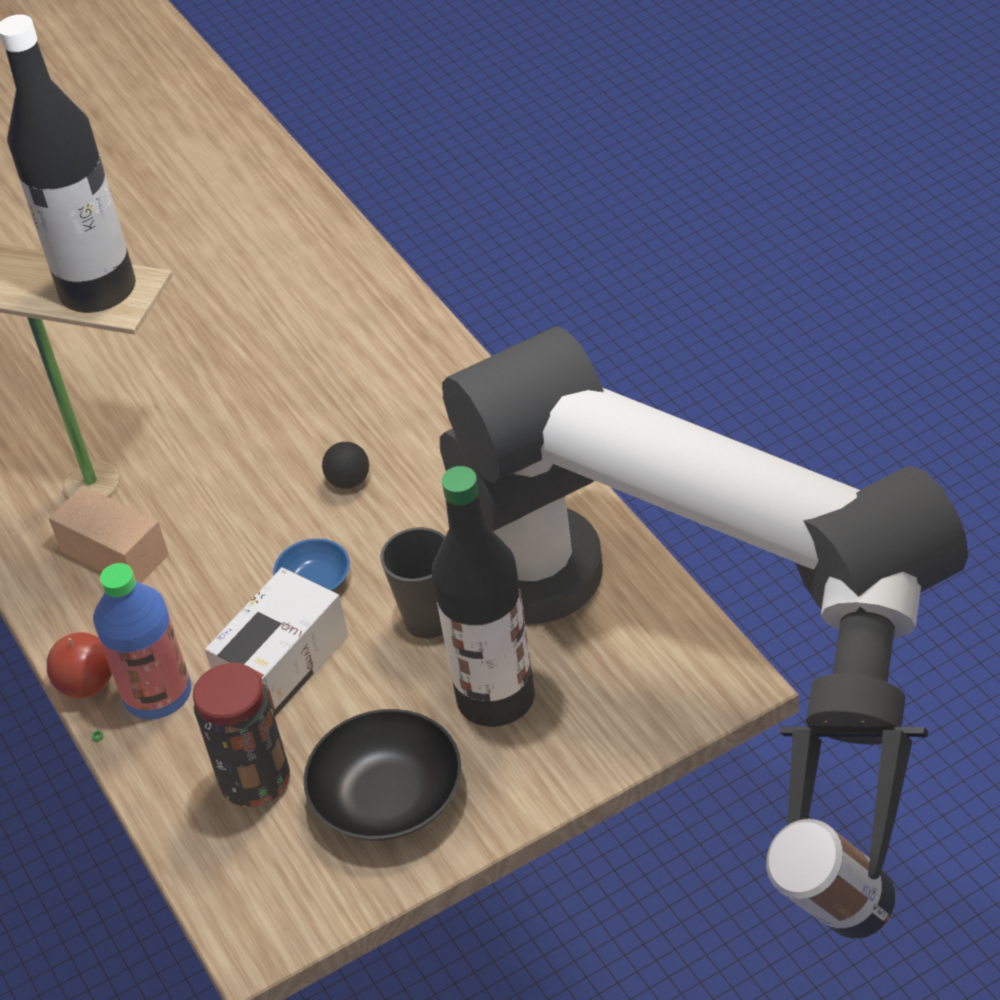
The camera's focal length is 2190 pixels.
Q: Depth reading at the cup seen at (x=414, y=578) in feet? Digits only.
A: 7.1
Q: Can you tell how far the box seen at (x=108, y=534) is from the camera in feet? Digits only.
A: 7.3
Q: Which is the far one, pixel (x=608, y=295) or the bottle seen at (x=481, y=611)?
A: pixel (x=608, y=295)
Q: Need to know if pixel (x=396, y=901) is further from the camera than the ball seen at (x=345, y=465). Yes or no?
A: No
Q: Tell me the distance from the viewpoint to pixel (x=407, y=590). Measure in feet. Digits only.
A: 6.9
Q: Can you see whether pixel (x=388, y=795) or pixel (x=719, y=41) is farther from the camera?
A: pixel (x=719, y=41)
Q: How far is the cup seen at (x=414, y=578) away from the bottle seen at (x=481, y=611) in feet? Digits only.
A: 0.7
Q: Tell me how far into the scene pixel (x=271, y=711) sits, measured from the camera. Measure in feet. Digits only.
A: 6.5
